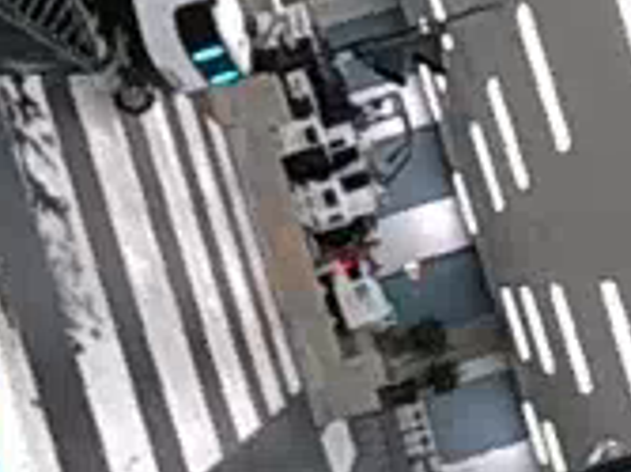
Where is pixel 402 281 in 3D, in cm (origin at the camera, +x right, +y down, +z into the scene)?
(154.9, 80.5, 1424.7)

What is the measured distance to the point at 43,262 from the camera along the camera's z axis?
8.847 feet

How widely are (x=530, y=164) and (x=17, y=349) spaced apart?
22.522ft

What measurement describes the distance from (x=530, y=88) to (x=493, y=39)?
1.17 meters

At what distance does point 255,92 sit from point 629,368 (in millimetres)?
3924

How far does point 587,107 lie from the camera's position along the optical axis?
19.335 ft

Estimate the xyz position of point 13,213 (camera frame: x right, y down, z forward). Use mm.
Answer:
(-913, -64, 2597)

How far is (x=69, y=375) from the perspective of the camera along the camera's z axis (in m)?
2.59

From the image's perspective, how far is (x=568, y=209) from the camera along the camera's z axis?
7.35 m

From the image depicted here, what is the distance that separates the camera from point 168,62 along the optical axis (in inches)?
144.55

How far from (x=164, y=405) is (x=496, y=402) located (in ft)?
35.37

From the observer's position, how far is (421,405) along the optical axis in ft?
42.66

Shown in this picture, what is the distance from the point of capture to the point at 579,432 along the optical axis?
364.71 inches

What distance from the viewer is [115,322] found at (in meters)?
3.10

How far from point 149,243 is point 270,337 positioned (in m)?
2.40

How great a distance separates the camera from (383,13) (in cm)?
1420.6

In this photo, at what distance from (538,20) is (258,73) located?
7.968 feet

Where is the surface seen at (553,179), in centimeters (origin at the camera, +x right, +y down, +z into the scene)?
(225.0, -53.2, 758.5)
